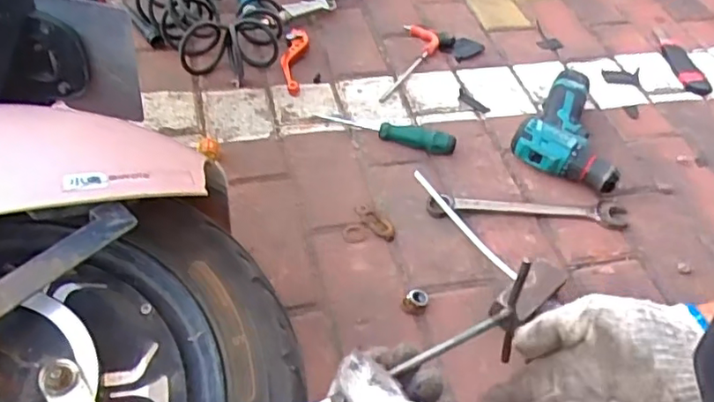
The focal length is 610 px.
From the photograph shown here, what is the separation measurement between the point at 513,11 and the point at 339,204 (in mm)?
597

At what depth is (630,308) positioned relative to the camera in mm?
427

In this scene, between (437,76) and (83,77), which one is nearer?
(83,77)

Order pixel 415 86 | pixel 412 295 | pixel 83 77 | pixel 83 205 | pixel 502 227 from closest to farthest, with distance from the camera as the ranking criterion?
pixel 83 205, pixel 83 77, pixel 412 295, pixel 502 227, pixel 415 86

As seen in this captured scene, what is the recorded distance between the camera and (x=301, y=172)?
0.798 meters

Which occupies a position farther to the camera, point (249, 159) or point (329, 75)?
point (329, 75)

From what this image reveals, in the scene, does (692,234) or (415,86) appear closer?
(692,234)

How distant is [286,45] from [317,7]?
0.123 metres

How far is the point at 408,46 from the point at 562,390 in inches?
27.93

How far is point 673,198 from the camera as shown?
0.823m

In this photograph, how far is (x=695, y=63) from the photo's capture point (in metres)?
1.033

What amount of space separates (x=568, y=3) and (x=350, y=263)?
2.443 feet

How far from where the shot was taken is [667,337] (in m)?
0.412

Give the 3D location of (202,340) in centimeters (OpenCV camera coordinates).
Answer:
(-11.0, 9.9, 43.4)

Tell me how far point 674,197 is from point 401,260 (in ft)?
1.306

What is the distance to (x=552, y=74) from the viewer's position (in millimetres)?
975

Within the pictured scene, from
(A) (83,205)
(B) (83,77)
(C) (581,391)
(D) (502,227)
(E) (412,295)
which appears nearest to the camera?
(A) (83,205)

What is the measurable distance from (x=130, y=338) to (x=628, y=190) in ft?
2.203

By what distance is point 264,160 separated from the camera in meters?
0.808

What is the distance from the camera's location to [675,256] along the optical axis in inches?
29.64

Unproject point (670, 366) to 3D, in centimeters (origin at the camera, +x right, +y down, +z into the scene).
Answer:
(20.7, 10.9, 40.5)

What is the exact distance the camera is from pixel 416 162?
82.4cm

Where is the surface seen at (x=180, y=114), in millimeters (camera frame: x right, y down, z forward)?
(-250, -123, 867)
